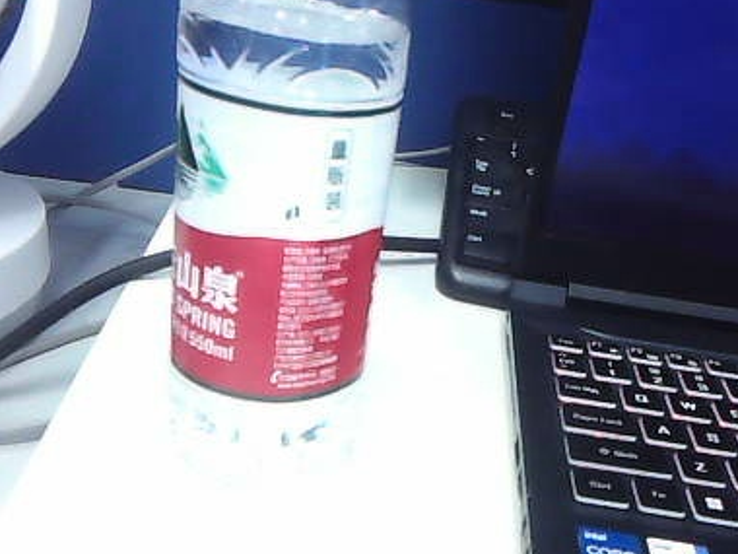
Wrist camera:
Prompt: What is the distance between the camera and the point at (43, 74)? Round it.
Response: 17 inches

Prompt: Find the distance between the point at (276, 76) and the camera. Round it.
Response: 9 inches

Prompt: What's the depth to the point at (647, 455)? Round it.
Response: 12 inches

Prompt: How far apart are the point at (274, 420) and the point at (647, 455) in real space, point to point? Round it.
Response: 5 inches

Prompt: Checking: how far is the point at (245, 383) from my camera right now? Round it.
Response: 10 inches

